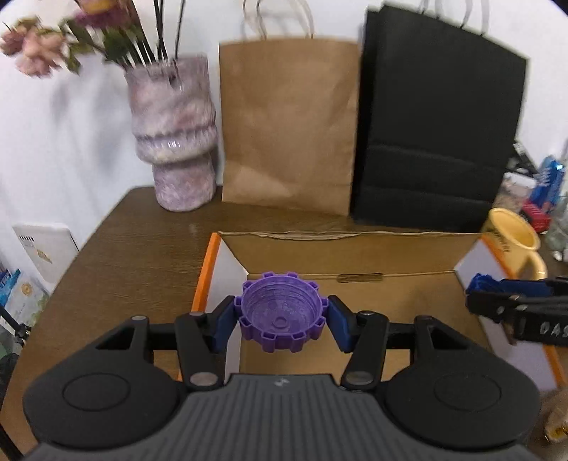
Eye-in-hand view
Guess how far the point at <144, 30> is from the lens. Looks like 0.298m.
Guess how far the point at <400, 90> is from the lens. Looks like 0.273m.
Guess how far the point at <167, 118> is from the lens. Looks like 0.303m.
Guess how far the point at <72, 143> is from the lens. Looks like 0.445m.
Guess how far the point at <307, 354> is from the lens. Looks like 0.235m.
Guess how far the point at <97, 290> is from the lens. Looks like 0.281m.
